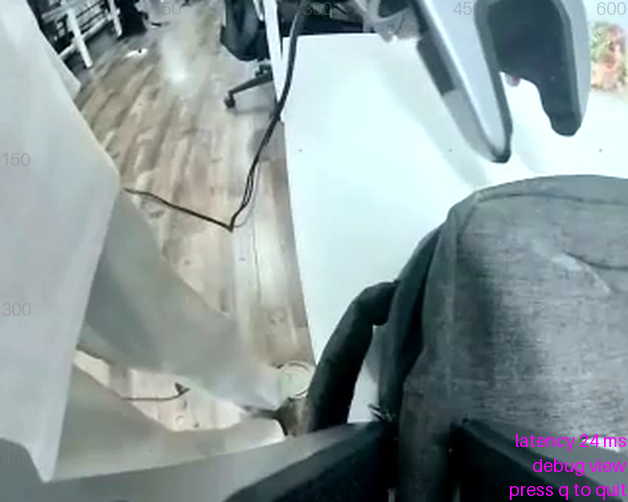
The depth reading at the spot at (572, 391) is 90 millimeters.
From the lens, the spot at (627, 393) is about 80 millimeters away.
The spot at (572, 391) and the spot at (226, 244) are 1225 millimeters apart.
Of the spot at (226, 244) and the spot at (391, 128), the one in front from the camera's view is the spot at (391, 128).
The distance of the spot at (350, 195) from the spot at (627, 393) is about 213 millimeters.
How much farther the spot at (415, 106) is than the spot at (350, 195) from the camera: 69 millimeters.
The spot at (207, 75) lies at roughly 1974 millimeters from the camera.
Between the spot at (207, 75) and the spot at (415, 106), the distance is 2153 millimeters.
